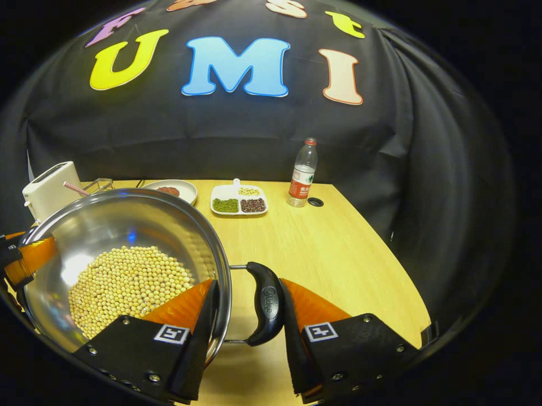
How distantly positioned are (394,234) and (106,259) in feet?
3.369

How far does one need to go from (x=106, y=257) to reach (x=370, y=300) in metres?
0.447

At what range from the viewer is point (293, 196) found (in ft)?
1.734

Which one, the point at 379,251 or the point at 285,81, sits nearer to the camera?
the point at 379,251

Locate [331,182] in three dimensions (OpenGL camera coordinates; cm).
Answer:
(25.4, 9.6, -71.9)

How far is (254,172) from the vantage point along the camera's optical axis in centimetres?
64.5

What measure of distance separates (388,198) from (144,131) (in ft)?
3.396

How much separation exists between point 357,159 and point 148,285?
780 millimetres

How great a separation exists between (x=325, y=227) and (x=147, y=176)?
646 mm

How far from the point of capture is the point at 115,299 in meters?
0.112

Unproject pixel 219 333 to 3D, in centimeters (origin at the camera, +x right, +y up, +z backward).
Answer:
(-2.7, -8.9, -7.8)

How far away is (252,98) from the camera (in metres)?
0.493

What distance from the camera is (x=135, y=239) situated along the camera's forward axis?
18.6cm

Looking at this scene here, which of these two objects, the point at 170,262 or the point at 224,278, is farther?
the point at 170,262

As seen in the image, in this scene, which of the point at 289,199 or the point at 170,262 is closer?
the point at 170,262

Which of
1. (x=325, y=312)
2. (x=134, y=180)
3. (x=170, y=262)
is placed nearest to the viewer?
(x=325, y=312)

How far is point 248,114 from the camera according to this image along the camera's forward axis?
52.2 centimetres

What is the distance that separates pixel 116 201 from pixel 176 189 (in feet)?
1.161

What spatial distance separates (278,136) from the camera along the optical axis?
23.00 inches

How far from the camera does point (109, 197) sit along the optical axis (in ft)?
0.546

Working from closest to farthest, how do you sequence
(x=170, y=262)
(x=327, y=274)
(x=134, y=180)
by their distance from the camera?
(x=170, y=262) → (x=327, y=274) → (x=134, y=180)

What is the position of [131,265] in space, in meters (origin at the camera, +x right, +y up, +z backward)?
(-0.164, -0.087, -0.157)

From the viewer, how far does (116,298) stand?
4.48 inches
